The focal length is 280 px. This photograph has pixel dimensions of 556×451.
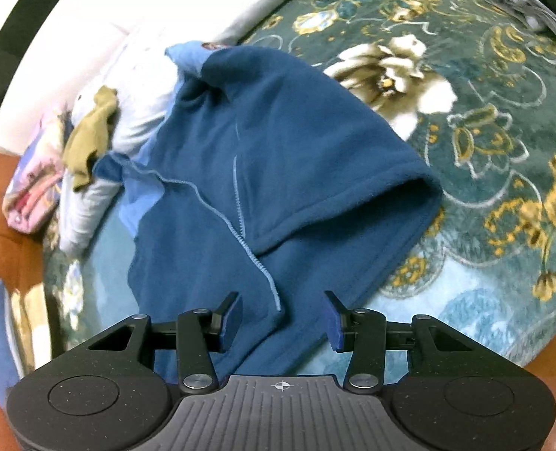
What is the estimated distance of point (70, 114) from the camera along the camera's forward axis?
109.6 cm

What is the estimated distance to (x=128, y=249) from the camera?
0.476 m

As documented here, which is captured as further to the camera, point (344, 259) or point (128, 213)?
point (128, 213)

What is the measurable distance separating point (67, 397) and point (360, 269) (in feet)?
0.725

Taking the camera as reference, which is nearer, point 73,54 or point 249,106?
point 249,106

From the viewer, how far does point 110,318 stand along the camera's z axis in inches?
18.24

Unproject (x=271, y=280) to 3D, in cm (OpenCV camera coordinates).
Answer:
(-0.6, 5.1, 25.6)

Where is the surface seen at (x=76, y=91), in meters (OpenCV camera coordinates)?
(-1.277, -0.868, 1.290)

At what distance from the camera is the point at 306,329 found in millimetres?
234

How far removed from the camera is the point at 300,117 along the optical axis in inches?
10.58

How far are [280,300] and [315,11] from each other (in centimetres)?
44.5

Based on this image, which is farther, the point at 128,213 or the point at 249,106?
the point at 128,213

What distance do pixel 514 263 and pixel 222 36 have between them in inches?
21.38

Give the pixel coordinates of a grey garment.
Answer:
(535,6)

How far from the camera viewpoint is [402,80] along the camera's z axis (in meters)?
0.251

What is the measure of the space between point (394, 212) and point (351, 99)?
114mm

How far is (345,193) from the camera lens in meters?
0.213

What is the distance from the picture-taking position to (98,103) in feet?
1.985
